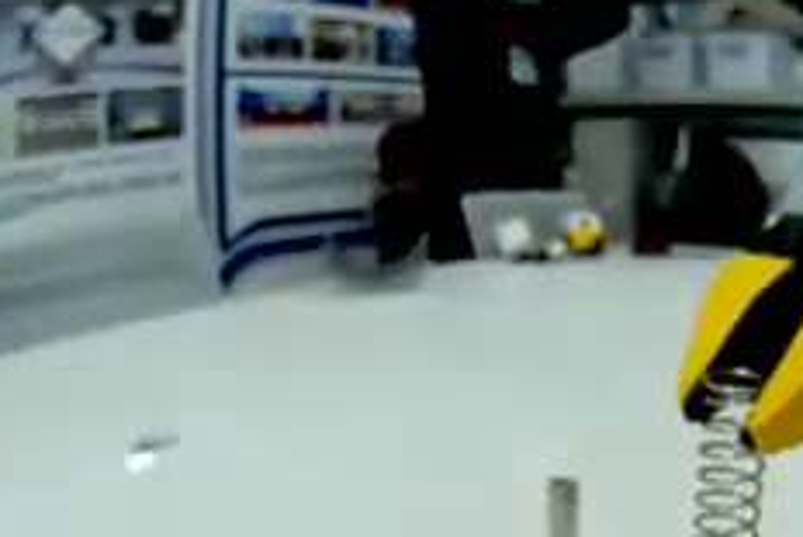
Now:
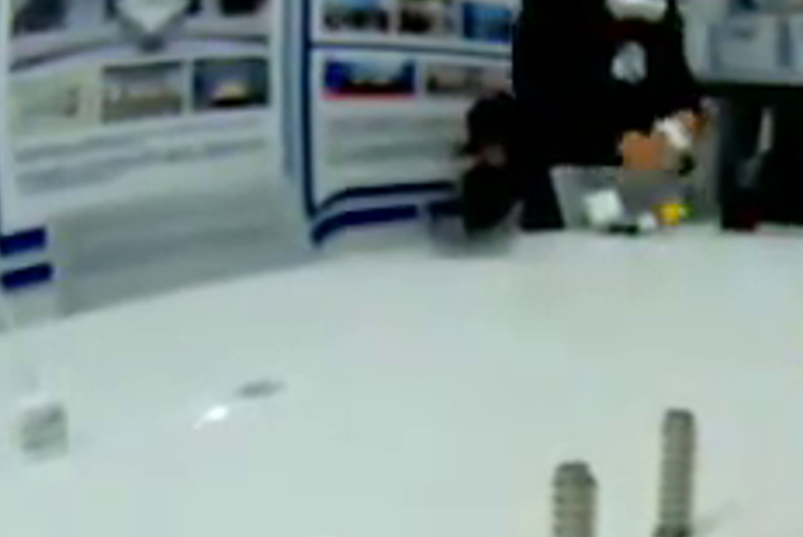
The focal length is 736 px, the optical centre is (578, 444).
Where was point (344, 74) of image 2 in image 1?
[258, 103]
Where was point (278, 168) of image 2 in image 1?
[192, 200]
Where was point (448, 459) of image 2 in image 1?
[337, 517]
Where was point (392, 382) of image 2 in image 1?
[288, 432]
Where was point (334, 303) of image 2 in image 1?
[237, 344]
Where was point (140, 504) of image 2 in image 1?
out of view
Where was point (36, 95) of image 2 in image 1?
out of view
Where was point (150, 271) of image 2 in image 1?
[60, 313]
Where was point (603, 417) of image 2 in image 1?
[498, 465]
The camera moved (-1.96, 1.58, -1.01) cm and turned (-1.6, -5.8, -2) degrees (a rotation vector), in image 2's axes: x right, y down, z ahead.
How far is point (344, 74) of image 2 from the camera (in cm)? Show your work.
Match in image 1: (258, 103)
Lens distortion: too large to triangulate
Depth ≈ 210.8 cm
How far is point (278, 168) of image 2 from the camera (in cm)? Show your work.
Match in image 1: (192, 200)
Lens distortion: too large to triangulate
Depth ≈ 206.5 cm
